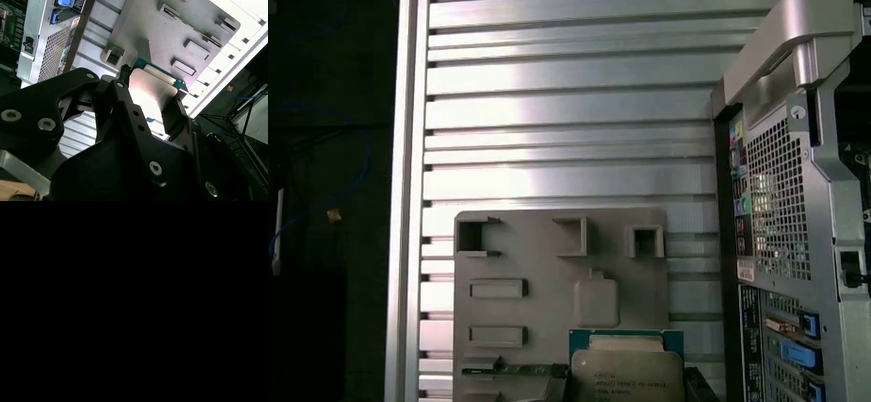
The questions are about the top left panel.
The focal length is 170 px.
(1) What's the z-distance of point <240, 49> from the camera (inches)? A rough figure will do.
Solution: 14 in from the camera.
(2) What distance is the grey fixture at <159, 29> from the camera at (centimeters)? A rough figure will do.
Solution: That's 33 cm.
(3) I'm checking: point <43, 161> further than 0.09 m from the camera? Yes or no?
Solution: no
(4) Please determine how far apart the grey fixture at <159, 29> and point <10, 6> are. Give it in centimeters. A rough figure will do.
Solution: Roughly 28 cm.
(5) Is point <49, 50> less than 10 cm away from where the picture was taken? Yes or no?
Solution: no
